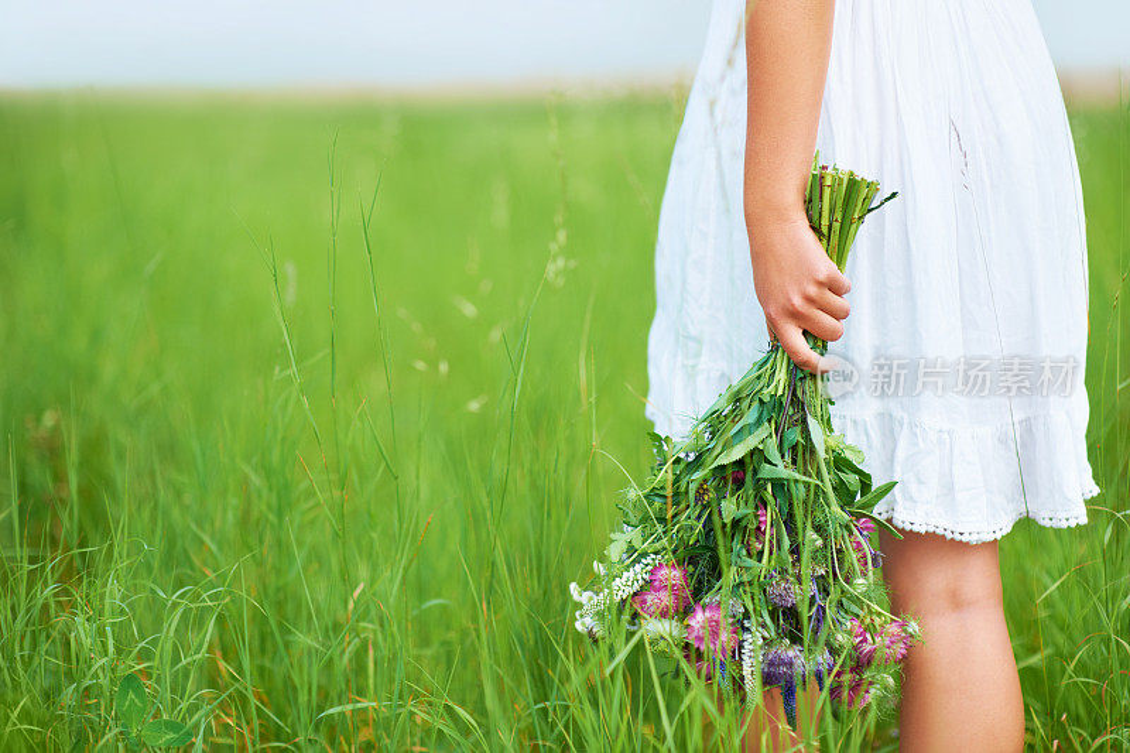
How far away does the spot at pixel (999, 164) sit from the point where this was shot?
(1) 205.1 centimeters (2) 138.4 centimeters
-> 2
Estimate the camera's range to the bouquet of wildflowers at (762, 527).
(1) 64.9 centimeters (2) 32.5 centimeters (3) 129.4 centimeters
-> 3
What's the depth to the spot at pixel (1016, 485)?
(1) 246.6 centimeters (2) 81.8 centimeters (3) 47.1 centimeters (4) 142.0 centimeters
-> 4
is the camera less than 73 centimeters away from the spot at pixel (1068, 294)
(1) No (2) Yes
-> 1
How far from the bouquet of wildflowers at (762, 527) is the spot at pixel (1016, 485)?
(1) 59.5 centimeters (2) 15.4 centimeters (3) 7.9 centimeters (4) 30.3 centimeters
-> 4
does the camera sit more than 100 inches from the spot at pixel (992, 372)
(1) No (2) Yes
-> 1
